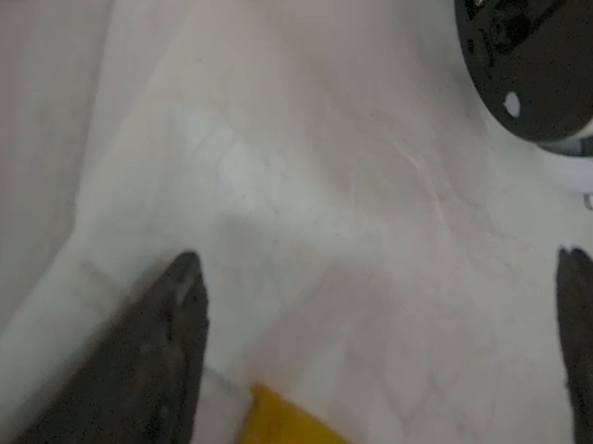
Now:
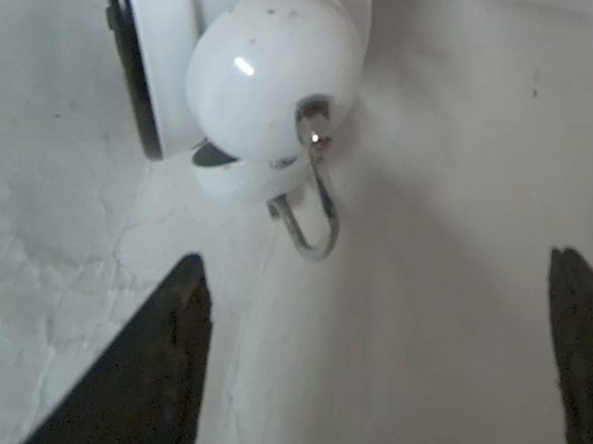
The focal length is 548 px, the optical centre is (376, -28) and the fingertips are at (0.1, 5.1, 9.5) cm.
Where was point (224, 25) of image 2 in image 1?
out of view
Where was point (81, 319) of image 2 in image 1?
[479, 249]
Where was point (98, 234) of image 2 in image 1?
[474, 187]
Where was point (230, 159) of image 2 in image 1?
out of view
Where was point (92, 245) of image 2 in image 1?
[473, 195]
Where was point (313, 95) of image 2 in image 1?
out of view
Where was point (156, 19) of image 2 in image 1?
out of view
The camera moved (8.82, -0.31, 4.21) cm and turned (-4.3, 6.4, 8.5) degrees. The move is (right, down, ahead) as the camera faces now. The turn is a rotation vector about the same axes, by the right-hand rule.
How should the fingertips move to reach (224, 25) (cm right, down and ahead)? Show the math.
Same point in image 1: out of view, so can't triangulate
Estimated depth ≈ 9.5 cm
Right of the camera = (x - centre x) · depth / focal length = (224 - 376) · 9.5 / 548 = -2.6 cm
Down from the camera = (y - centre y) · depth / focal length = (25 - (-28)) · 9.5 / 548 = 0.9 cm
Offset = (right, down, depth) - fingertips = (-2.6, 0.9, 9.5) - (0.1, 5.1, 9.5) = (-2.7, -4.2, 0.0) cm
If I closed now, would that point be between the fingertips? no
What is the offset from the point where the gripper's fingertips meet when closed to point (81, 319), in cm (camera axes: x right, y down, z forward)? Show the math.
Same point in image 1: (479, 249)
Lens distortion: small
With the camera's turn undone = (479, 249) rotated by (4.3, -6.4, -8.5) degrees = (449, 182)
Shift in x = 449 - 81 = 368 px
Pixels from centre = 449 - 376 = 73 px
Depth = (focal length · move right - pixels from centre · move ahead) / shift = (548 · 8.82 - 73 · 4.21) / 368 = (4833.36 - 307.33) / 368 = 4526.03 / 368 = 12.3 cm
Right of the camera ≈ -6.6 cm
Down from the camera ≈ 7.3 cm
Offset = (right, down, depth) - fingertips = (-6.6, 7.3, 12.3) - (0.1, 5.1, 9.5) = (-6.7, 2.2, 2.8) cm
If I closed now, would that point be between the fingertips? no
